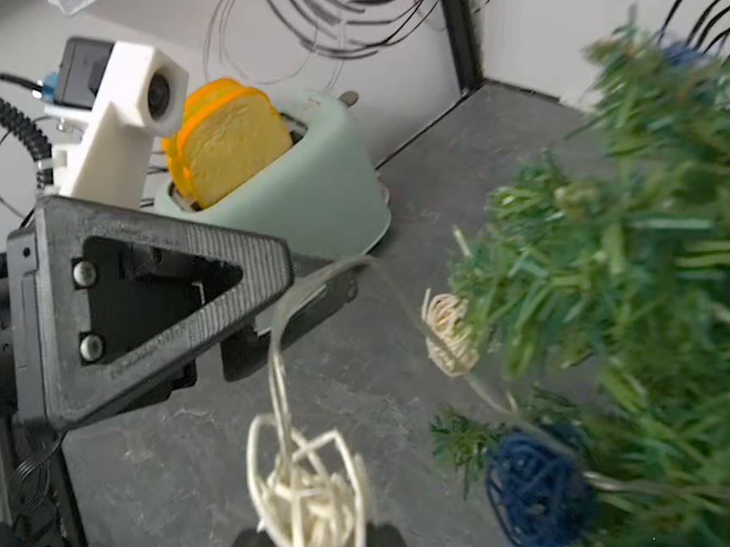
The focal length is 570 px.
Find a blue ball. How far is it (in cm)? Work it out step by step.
Location: (539, 492)
Edge pixels: (493, 511), (580, 469)
Size in pixels = sqrt((580 - 493)^2 + (511 - 469)^2) = 97 px
Physical size: about 2.6 cm
Distance = focal length * physical size / size in pixels = 570 * 2.6 / 97 = 15.3 cm
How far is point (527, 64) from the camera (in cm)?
80.5
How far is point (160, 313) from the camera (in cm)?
19.4
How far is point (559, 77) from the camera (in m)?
0.769
